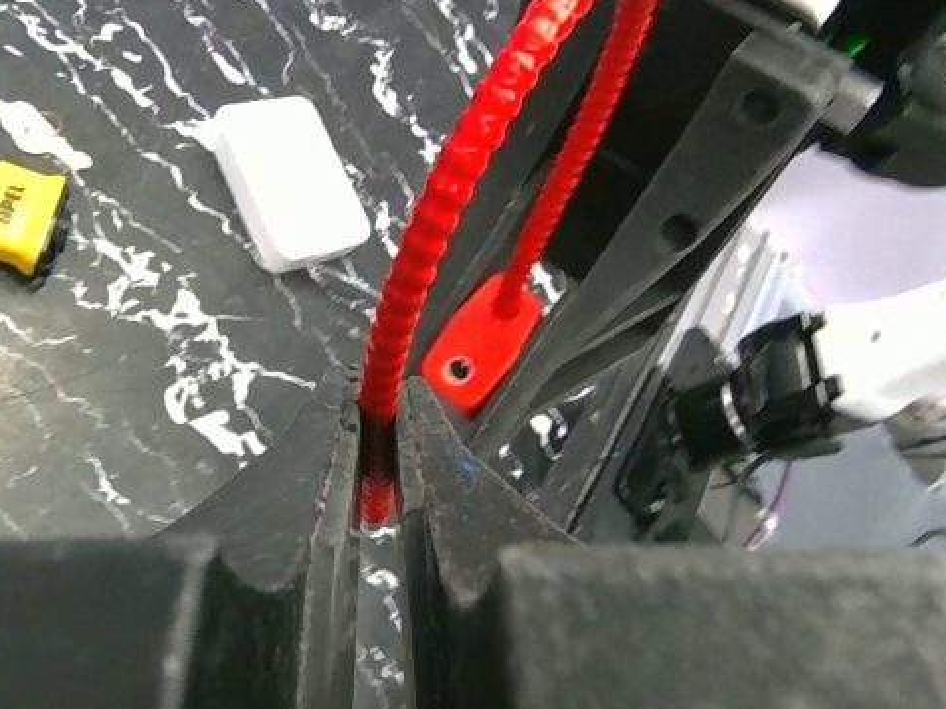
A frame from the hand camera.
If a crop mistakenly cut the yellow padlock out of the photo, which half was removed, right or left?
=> left
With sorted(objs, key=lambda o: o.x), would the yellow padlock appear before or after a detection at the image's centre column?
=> before
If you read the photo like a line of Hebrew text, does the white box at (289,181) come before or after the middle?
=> after
